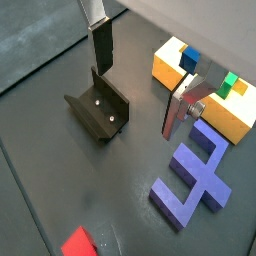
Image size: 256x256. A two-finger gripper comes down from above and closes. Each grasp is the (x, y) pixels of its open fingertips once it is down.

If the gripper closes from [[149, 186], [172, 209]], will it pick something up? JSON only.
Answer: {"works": false, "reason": "finger_hits_object"}

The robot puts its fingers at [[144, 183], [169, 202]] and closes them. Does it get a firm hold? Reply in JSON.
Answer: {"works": false, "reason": "finger_hits_object"}

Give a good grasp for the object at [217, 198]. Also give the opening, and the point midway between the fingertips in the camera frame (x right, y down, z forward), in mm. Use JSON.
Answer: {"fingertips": [[164, 224], [170, 188]], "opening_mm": 48, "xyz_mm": [74, 103, 272]}

